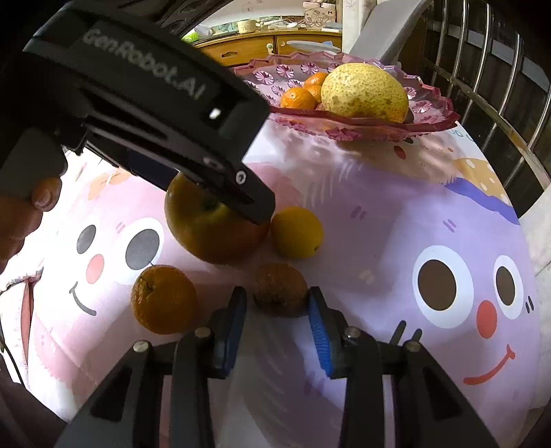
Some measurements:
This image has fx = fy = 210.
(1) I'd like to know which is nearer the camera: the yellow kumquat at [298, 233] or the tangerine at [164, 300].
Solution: The tangerine.
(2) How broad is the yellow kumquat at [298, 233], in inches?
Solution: 1.3 in.
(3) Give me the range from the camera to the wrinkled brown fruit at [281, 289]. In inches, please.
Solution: 4.3 in.
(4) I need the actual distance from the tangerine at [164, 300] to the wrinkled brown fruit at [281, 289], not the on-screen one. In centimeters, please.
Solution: 6.5 cm.
